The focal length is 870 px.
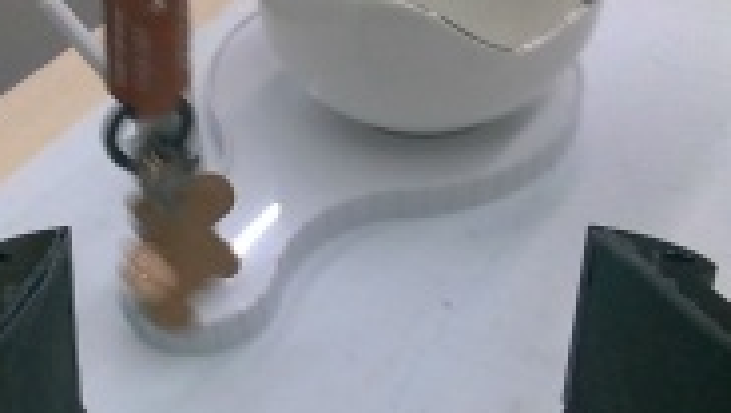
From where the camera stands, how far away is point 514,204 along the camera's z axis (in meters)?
0.359

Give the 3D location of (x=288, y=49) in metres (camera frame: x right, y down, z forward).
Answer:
(-0.030, -0.059, 0.333)

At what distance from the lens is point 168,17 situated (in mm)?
225

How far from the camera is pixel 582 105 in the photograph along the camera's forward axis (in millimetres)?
405

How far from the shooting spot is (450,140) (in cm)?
36.5

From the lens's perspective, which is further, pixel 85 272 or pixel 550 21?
pixel 550 21

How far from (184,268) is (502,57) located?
0.430 feet

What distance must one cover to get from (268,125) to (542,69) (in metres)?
0.116

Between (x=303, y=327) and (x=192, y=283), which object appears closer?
(x=192, y=283)

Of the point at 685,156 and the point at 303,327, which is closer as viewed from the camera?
the point at 303,327

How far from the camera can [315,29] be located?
317 mm

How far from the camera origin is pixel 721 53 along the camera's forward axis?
1.432 ft

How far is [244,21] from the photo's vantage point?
0.441 meters

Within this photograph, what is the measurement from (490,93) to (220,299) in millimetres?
124

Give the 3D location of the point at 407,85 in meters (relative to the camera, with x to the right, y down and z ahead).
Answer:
(0.014, -0.043, 0.321)

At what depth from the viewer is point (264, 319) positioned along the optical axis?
1.010 ft

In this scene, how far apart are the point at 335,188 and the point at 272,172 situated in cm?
2.8

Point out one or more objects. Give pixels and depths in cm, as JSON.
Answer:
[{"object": "red-brown fob", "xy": [176, 204], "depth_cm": 26.4}]
